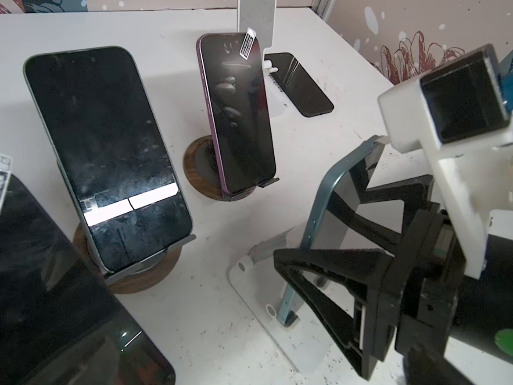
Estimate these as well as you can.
TCP proximity winner the large dark phone at <86, 85> vs the purple-edged phone at <232, 72>: The large dark phone.
